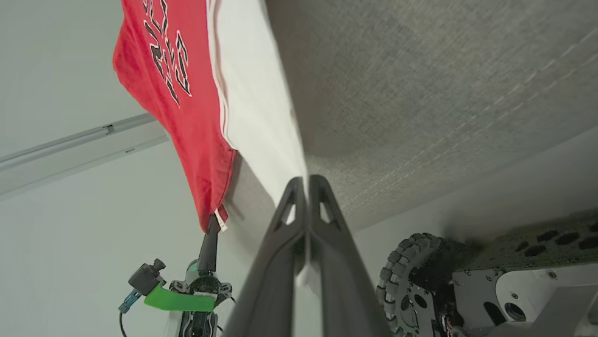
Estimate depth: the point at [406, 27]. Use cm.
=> 10.8 centimetres
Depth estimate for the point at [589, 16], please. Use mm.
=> 74 millimetres
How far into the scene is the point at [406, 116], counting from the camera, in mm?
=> 138 millimetres
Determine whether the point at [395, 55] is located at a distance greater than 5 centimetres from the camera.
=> yes
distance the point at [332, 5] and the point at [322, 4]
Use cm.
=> 0.5 centimetres
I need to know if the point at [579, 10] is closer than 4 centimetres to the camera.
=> no
